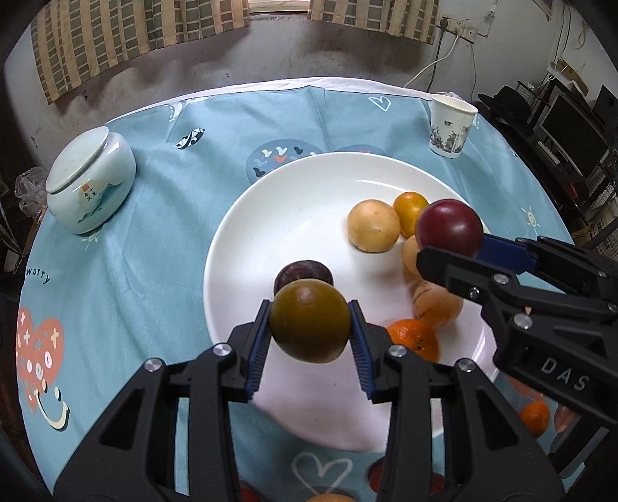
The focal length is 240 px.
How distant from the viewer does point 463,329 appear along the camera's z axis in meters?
0.162

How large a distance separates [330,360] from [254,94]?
1.339 feet

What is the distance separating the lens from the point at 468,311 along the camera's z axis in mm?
170

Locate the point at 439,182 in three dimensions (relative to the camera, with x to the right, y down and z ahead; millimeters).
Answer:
(135, -64, 214)

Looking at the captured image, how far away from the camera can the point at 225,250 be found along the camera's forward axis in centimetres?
16.8

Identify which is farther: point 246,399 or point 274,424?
point 274,424

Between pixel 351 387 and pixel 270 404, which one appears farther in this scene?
pixel 351 387

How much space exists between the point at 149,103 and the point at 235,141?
0.794m

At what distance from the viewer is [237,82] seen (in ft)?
2.349

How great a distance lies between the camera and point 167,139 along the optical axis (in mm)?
280

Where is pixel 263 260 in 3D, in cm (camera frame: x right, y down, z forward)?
(-3.6, 1.2, 18.6)

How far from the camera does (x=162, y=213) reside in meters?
0.210

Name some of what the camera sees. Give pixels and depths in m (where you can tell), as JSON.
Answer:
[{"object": "pale green lidded jar", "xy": [90, 179]}, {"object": "white plate", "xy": [293, 192], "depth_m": 0.211}, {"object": "pale yellow fruit", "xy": [372, 226], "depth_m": 0.179}, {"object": "dark purple fruit", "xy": [303, 272], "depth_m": 0.161}, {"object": "olive-green round fruit", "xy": [309, 320], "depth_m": 0.095}, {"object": "paper cup", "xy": [452, 126], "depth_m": 0.249}]

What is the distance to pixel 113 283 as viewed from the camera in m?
0.163

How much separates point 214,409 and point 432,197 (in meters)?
0.245

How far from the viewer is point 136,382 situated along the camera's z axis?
0.051m

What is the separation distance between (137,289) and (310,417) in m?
0.173

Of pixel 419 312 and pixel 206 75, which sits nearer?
pixel 419 312
